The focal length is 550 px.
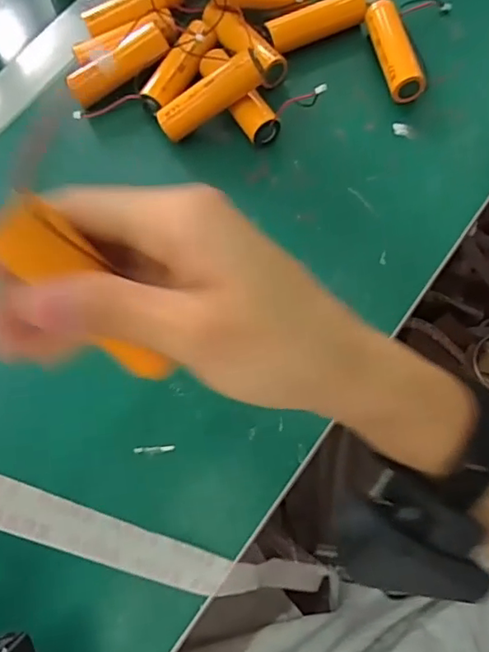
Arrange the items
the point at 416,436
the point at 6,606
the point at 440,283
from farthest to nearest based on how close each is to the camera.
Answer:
the point at 440,283 > the point at 6,606 > the point at 416,436

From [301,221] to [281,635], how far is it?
1.045ft

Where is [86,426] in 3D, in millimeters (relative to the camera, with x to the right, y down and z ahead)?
(-98, 63, 345)

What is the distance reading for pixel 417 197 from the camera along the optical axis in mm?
349

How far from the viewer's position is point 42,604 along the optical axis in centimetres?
29.0

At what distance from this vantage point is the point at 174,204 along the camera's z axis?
6.65 inches

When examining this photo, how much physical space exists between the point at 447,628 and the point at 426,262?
257mm

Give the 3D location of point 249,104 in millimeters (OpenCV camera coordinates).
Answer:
(3, -143, 366)

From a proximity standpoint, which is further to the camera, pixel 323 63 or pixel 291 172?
pixel 323 63

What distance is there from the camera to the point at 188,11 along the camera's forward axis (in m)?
0.405

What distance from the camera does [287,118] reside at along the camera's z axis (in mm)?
374

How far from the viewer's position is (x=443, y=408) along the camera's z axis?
0.662 ft

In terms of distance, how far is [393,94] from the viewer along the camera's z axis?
0.370 metres

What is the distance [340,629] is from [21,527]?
0.304 metres

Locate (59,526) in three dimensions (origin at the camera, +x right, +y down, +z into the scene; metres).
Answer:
(-0.075, 0.082, 0.224)

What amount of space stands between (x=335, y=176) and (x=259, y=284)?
219 millimetres

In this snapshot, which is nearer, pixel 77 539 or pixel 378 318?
pixel 77 539

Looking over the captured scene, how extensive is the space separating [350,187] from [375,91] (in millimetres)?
79

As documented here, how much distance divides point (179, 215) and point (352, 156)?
0.750 ft

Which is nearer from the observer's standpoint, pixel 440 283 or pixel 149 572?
pixel 149 572

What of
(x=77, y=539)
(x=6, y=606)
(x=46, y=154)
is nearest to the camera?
(x=77, y=539)

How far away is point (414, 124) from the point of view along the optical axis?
0.371 metres

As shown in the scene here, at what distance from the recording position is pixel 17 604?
0.941ft
